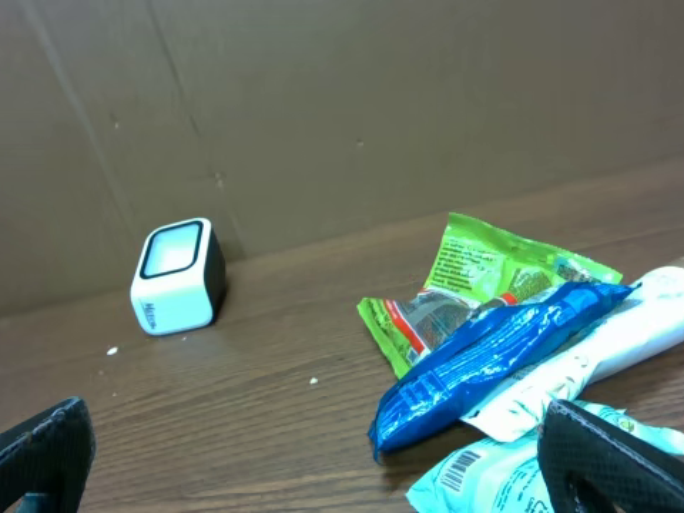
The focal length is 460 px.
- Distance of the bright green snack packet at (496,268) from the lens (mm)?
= 384
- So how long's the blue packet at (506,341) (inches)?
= 6.7
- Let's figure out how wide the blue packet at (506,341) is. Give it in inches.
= 1.7
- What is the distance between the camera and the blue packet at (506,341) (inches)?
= 11.3
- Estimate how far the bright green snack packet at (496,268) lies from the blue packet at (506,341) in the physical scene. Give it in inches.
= 4.3
